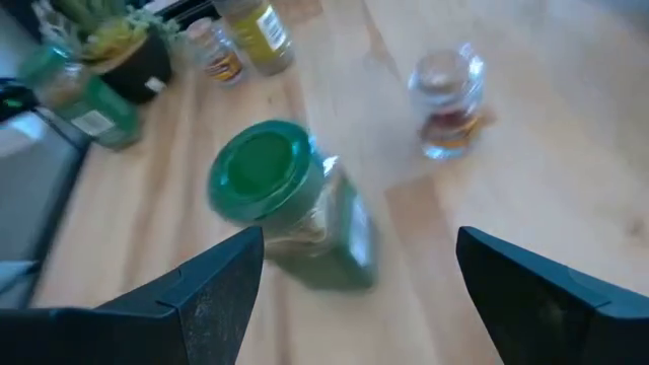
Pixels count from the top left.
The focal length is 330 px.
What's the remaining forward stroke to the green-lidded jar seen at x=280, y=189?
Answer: Around 0.01 m forward.
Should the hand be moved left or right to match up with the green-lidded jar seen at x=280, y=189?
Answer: My answer: left.
